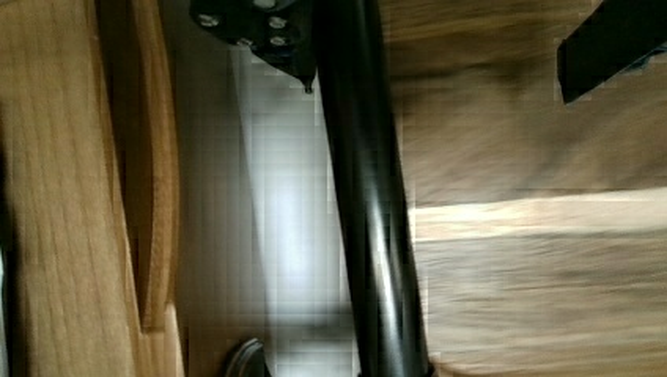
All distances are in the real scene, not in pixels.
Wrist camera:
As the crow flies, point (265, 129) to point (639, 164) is 162 millimetres.
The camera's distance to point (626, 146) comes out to 203 millimetres.
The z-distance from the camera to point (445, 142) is 207 millimetres.
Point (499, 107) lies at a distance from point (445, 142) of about 27 millimetres.
